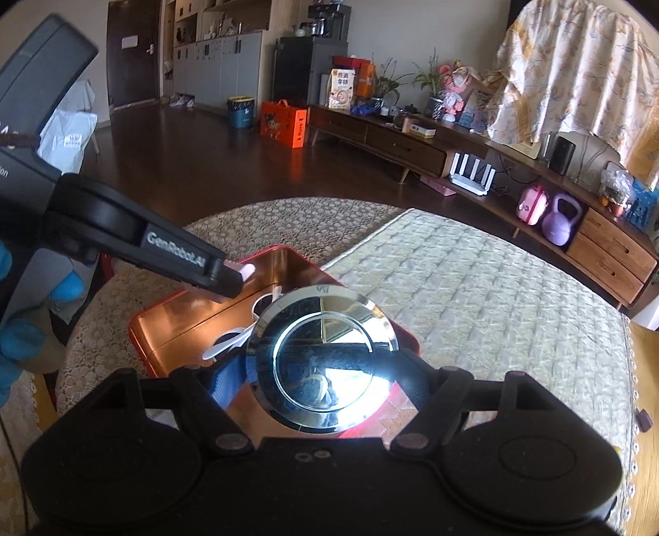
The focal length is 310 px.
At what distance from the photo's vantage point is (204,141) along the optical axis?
89.04 inches

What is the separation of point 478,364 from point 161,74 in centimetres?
546.4

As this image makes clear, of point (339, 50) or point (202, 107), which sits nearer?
point (339, 50)

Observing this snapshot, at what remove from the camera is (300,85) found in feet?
6.643

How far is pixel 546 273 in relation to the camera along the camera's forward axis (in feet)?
1.499

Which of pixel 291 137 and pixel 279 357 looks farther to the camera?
pixel 291 137

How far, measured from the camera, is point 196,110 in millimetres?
3169

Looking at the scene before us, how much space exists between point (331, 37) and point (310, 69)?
0.391 m

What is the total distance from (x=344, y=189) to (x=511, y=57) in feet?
4.162

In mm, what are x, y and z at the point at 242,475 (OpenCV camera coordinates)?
(-14, 35, 46)

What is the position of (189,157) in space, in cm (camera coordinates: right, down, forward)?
(-98.1, -90.4, 197.0)

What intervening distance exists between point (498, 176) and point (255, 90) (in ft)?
7.192

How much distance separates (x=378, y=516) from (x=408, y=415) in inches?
9.49

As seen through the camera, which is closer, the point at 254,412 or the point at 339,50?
the point at 254,412

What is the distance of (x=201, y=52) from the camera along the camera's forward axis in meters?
2.763

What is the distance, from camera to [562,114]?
104.8 cm

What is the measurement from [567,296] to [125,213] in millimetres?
600

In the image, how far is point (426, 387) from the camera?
0.310 ft

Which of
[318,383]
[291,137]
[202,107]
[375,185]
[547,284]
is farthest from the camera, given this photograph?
[202,107]

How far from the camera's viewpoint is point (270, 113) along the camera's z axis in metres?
2.185

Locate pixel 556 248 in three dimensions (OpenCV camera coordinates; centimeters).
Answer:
(119.6, -17.1, 123.6)

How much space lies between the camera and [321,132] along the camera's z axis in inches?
88.44

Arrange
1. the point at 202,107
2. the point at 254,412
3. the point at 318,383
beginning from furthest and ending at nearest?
the point at 202,107 → the point at 254,412 → the point at 318,383
